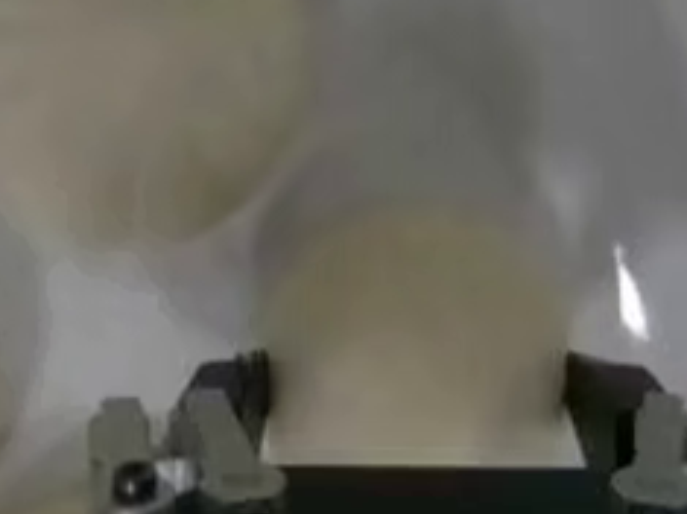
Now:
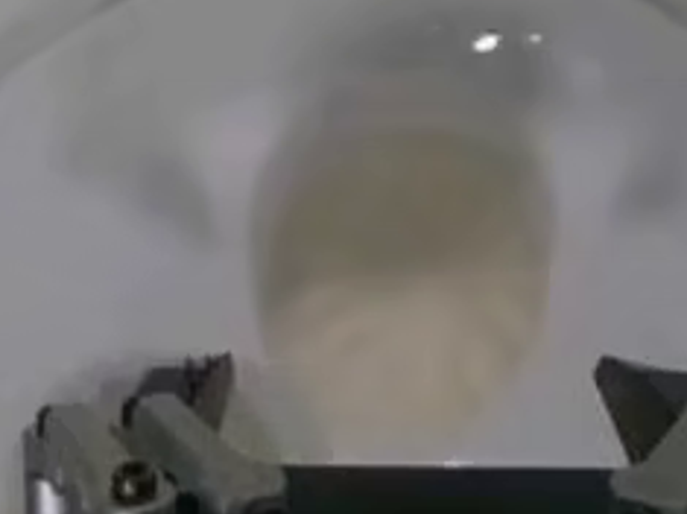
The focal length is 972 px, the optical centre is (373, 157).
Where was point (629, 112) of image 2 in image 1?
out of view
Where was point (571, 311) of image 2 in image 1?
[351, 125]
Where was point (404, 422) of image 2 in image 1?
[142, 245]
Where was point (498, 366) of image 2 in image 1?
[260, 185]
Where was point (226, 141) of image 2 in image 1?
out of view
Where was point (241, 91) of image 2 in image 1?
out of view
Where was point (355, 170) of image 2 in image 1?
out of view
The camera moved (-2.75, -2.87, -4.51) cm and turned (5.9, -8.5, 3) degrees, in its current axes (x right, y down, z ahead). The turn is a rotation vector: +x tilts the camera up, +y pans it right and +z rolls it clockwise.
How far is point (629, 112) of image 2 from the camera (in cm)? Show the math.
Same point in image 1: out of view, so can't triangulate
Depth ≈ 28.4 cm
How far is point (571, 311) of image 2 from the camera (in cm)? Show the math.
Same point in image 1: (351, 125)
Lens distortion: small
Without the rotation = (351, 125) rotated by (-5.9, 8.5, -3) degrees = (497, 223)
Disparity in y = 223 - 311 = -88 px
Pixels from centre = 223 - 157 = 66 px
Depth = (focal length × move down - pixels from centre × move ahead) / disparity = (972 × (-2.87) - 66 × (-4.51)) / (-88) = (-2789.64 - (-297.66)) / (-88) = -2491.98 / (-88) = 28.3 cm
